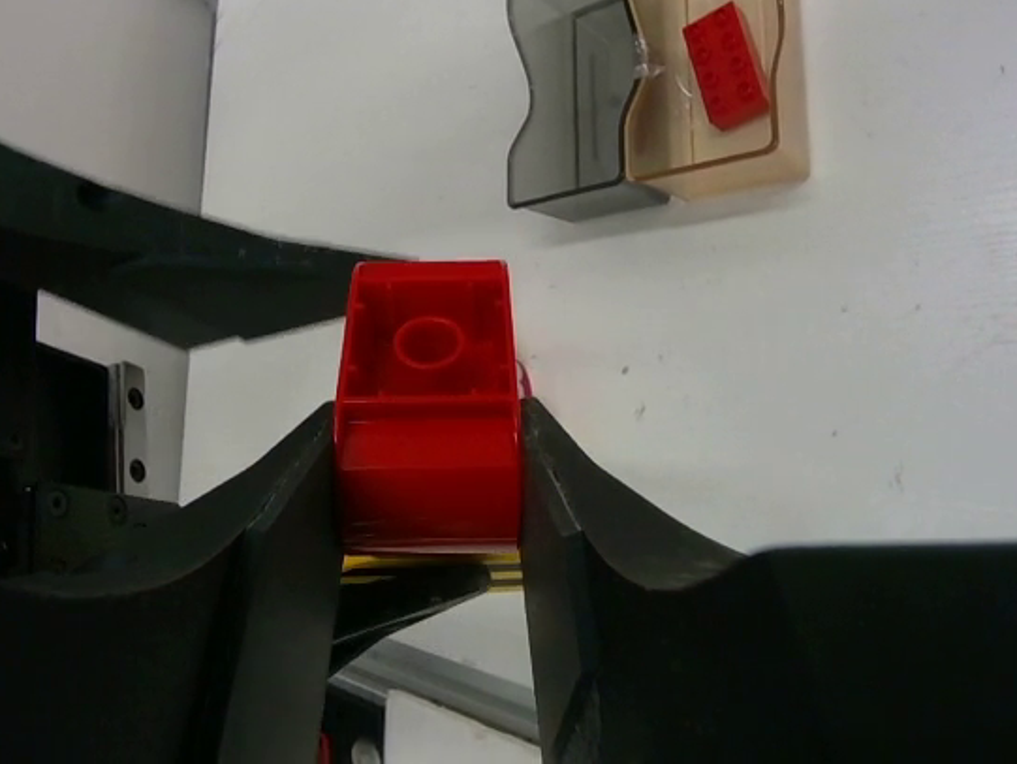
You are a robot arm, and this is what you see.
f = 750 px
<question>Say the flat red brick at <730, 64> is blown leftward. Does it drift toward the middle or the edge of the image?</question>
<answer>the middle</answer>
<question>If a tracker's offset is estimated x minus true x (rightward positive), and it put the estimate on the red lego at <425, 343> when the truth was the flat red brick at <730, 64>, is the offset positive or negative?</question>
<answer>negative</answer>
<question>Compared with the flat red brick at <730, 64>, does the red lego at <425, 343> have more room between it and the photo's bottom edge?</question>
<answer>no</answer>
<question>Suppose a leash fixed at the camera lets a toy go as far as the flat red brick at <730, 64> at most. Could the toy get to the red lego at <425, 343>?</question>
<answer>yes</answer>
